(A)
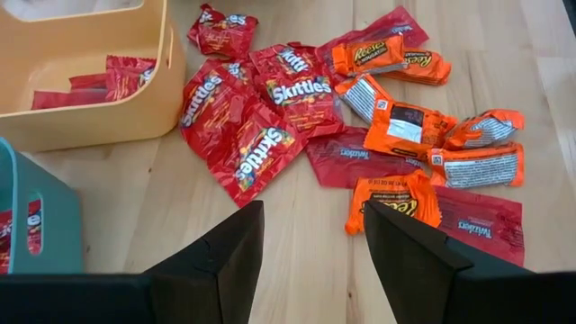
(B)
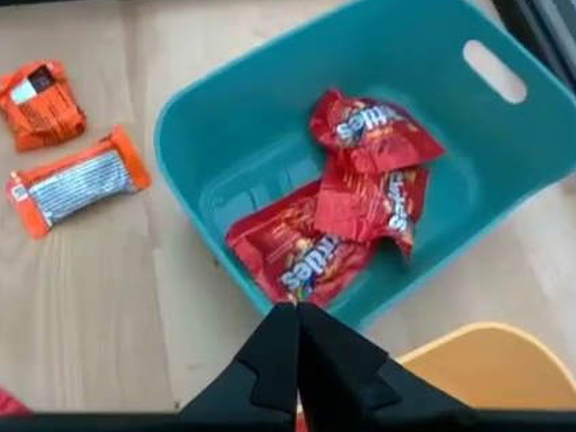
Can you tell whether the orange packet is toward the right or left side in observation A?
right
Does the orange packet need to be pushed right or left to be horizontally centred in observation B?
right
